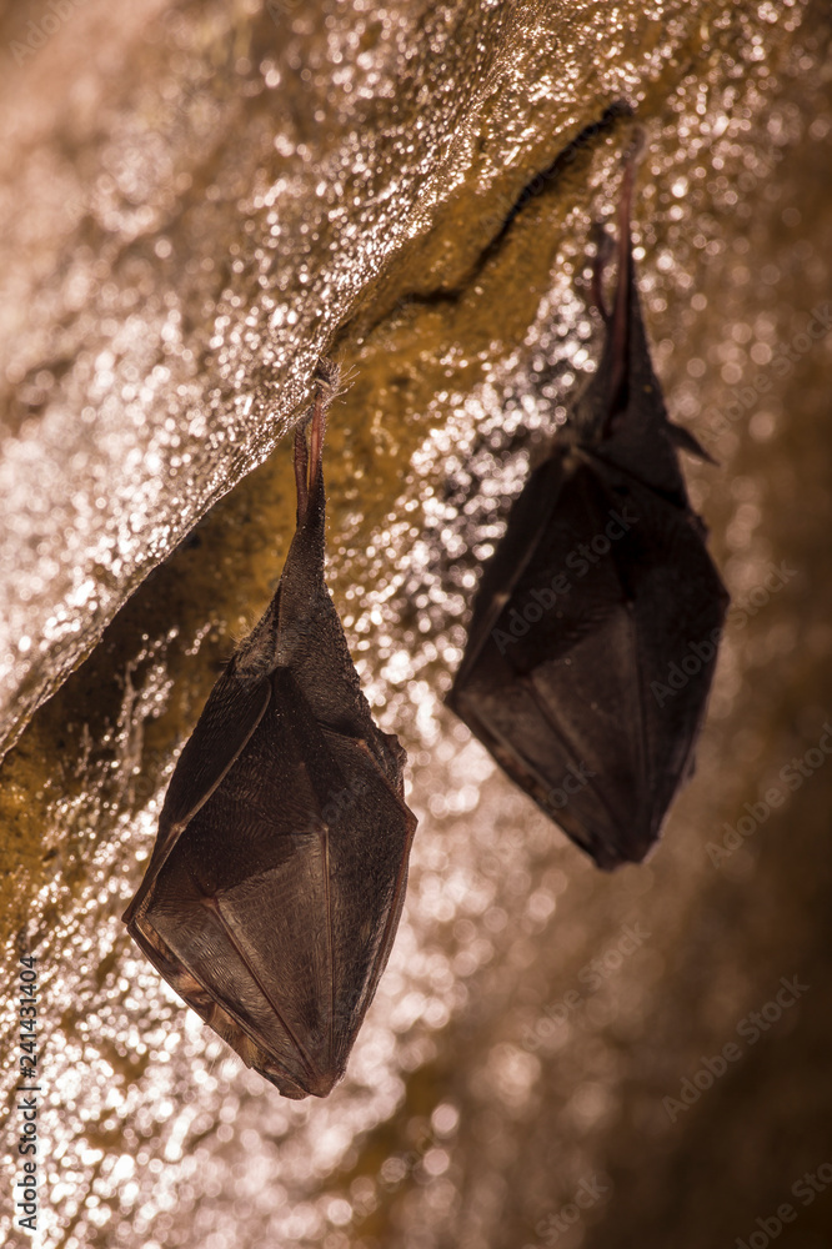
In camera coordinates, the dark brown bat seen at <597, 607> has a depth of 13.4 cm.
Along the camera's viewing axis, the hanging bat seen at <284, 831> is 11.5 cm out.
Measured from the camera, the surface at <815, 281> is 18.7 cm away.
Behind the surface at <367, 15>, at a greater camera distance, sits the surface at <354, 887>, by 2.4 cm.
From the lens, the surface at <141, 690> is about 12.5 cm away.
